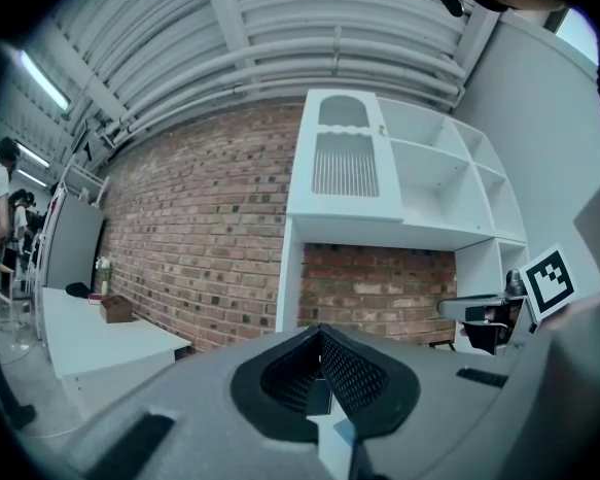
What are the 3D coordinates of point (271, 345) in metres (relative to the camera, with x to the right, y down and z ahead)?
(-0.017, 0.060, 0.078)

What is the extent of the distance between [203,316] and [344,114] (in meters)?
1.047

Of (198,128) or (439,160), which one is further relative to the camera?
(198,128)

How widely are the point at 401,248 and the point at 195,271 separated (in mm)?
1006

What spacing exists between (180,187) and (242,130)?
57.9 centimetres

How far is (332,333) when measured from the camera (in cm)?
9.1

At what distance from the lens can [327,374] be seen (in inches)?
3.41

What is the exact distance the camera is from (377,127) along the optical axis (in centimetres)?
43.1

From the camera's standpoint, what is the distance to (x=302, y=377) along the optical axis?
7.9 centimetres

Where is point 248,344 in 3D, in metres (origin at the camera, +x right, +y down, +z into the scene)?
(-0.031, 0.061, 0.079)

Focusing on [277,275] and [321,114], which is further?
[277,275]

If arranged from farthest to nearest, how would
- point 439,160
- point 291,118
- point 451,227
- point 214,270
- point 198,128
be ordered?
point 198,128 → point 291,118 → point 214,270 → point 439,160 → point 451,227

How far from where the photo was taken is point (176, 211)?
2.770 feet

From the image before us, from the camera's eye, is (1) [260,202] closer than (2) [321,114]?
No

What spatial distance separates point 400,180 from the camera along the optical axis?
60.8 centimetres

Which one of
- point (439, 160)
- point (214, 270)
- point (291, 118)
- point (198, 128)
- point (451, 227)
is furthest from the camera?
point (198, 128)

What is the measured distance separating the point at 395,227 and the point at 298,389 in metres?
0.420

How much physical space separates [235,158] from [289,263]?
2.792 ft

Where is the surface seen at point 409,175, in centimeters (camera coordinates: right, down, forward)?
(47.1, -29.0, 56.6)

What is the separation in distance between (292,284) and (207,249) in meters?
0.549

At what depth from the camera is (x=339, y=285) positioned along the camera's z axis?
24.09 inches

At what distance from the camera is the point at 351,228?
423 mm

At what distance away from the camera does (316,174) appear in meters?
0.403
